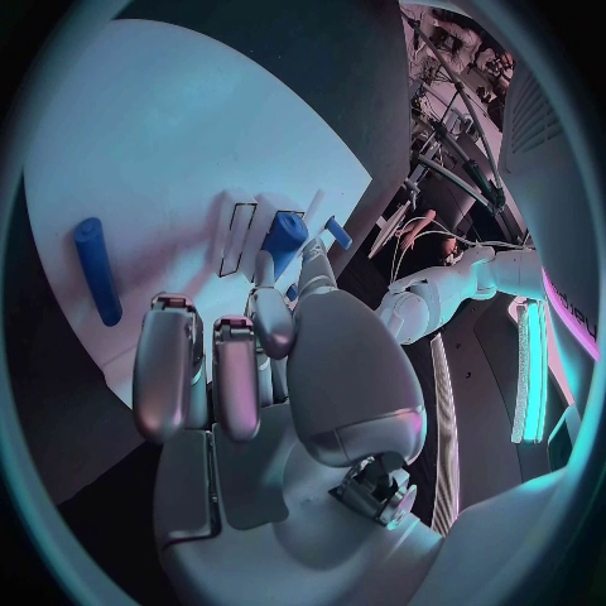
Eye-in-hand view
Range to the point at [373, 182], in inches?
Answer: ~11 in
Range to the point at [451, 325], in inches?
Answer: ~88 in
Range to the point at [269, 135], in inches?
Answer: ~3 in
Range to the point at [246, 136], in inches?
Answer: ~3 in
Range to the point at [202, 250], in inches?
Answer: ~4 in
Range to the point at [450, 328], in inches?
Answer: ~88 in
